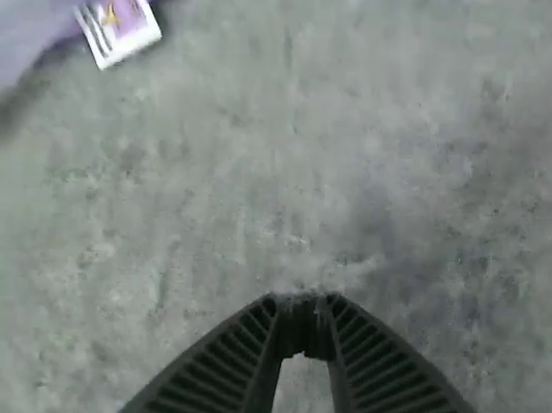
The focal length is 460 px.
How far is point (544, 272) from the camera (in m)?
0.181
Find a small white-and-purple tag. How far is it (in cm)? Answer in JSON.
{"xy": [117, 20], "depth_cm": 21.0}
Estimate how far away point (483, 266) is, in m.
0.181
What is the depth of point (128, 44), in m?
0.206
